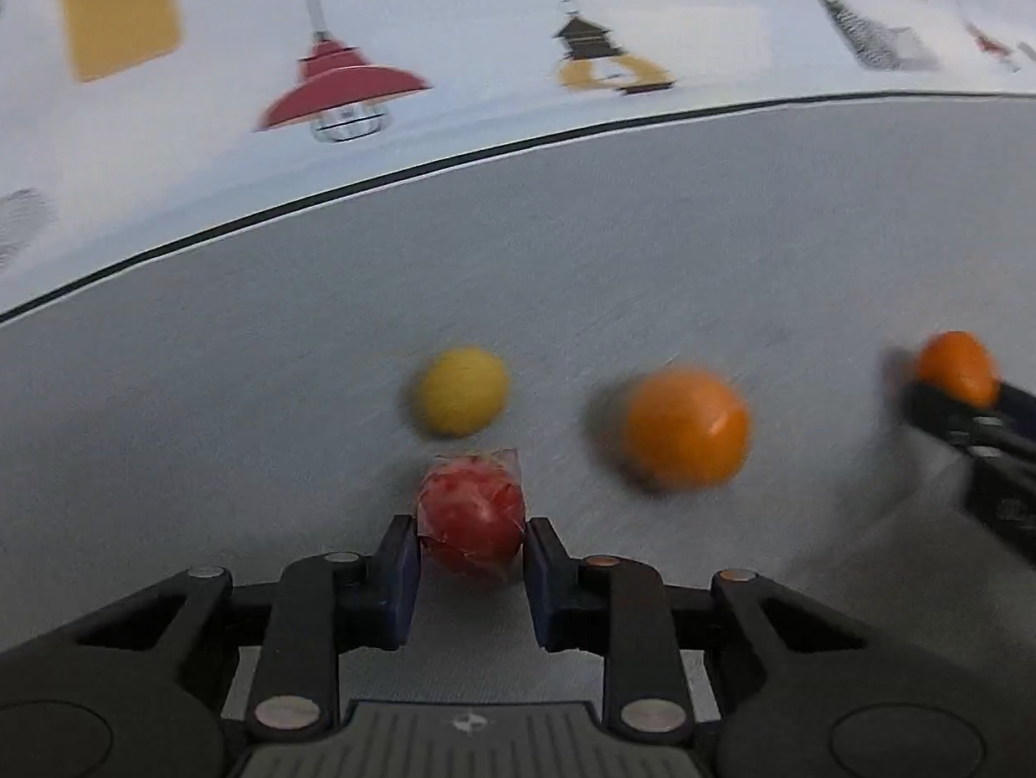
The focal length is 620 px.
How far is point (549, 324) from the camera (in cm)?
21.1
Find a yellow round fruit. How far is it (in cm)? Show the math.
Position in the image: (462, 391)
Opposite edges: (413, 390), (508, 394)
Apparent span = √((508 - 413)² + (394 - 390)²) = 95 px
Real span ≈ 2.8 cm
Depth = focal length × real span / apparent span = 620 × 2.8 / 95 = 18.3 cm
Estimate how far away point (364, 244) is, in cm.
22.6
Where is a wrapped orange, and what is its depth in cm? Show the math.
Position in the image: (686, 425)
Opposite edges: (683, 366), (683, 490)
Apparent span = 490 - 366 = 124 px
Real span ≈ 3.6 cm
Depth = focal length × real span / apparent span = 620 × 3.6 / 124 = 18.0 cm
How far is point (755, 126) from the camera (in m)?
0.273
